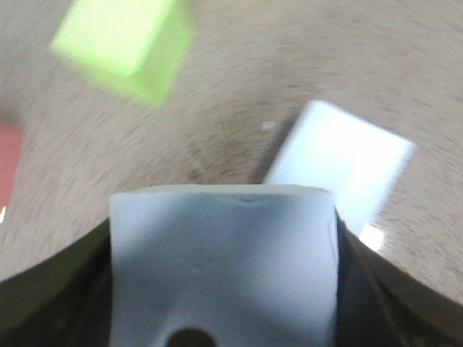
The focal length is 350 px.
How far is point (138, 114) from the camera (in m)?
0.28
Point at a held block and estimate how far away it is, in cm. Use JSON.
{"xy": [223, 264], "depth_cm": 8.6}
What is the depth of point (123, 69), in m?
0.22
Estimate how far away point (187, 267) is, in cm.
8.7
